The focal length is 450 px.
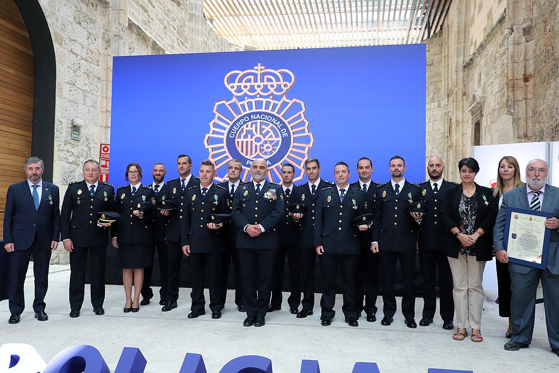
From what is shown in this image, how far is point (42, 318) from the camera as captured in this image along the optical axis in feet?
14.3

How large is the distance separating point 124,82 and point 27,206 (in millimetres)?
3530

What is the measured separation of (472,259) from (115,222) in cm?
352

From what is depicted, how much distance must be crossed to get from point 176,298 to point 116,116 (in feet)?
12.5

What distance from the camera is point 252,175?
14.5 ft

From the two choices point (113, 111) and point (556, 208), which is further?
point (113, 111)

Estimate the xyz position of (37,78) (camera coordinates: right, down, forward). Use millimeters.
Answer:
(-4003, -1795, 7406)

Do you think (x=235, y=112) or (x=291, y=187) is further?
(x=235, y=112)

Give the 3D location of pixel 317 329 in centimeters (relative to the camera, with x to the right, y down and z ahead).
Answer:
(36, 133, 419)

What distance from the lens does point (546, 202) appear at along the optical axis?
3.62m

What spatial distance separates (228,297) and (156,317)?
1355mm

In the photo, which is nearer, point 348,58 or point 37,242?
point 37,242

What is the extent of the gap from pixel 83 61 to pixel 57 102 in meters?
1.05

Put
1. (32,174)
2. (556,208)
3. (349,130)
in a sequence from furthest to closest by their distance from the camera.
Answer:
(349,130)
(32,174)
(556,208)

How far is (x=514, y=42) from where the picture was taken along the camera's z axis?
6508 millimetres

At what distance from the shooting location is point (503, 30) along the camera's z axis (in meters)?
8.61

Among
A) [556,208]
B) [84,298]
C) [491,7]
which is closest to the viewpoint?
[556,208]

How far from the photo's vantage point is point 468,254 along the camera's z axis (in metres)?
3.84

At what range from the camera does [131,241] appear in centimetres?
470

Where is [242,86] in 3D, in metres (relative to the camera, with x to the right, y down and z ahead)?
(-0.58, -1.57, 7.02)

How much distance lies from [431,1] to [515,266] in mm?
11366

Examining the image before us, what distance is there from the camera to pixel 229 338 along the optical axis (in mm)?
3838

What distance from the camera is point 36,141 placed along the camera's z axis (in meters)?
7.35
